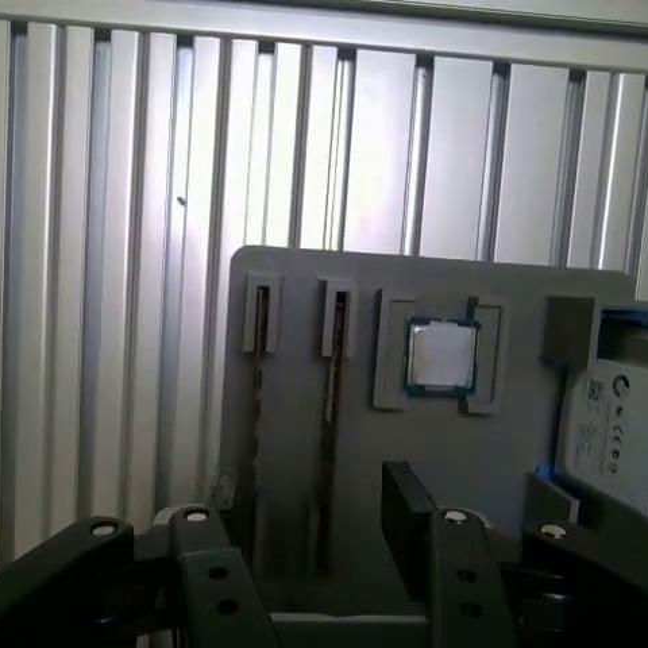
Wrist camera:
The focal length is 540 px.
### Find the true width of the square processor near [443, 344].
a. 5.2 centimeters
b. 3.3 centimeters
b

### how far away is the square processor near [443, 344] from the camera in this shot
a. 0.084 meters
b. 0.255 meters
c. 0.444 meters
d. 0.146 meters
b

